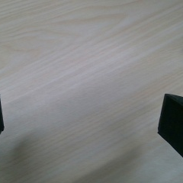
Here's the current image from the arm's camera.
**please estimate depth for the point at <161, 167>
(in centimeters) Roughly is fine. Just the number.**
11

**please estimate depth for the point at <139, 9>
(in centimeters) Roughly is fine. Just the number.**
18

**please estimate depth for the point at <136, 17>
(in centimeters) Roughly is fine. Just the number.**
18

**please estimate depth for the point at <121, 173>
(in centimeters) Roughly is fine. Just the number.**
11

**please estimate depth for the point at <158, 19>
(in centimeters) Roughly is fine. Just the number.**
18

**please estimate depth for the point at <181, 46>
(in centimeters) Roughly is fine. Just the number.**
16

